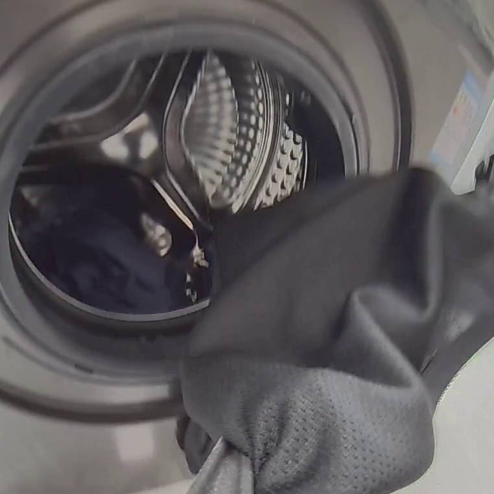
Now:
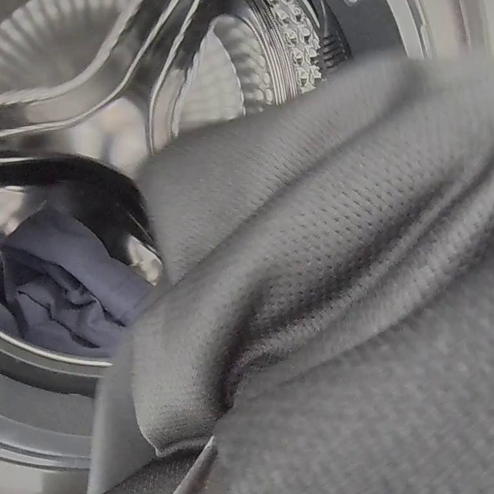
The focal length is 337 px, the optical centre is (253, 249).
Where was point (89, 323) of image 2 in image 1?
[128, 289]
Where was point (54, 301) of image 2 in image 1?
[99, 274]
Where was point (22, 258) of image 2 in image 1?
[74, 245]
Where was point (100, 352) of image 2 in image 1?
[136, 310]
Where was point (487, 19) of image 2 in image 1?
[411, 95]
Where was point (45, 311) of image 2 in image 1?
[92, 280]
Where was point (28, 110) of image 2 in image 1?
[63, 128]
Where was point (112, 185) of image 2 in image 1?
[132, 181]
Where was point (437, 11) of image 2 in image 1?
[366, 100]
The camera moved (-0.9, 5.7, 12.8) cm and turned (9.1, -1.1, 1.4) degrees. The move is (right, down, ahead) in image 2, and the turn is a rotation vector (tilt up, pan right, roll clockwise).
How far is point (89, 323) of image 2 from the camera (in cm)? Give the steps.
Match in image 1: (128, 289)
Lens distortion: too large to triangulate
Depth ≈ 26.1 cm
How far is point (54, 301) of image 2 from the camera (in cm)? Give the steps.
Match in image 1: (99, 274)
Lens distortion: too large to triangulate
Depth ≈ 27.6 cm
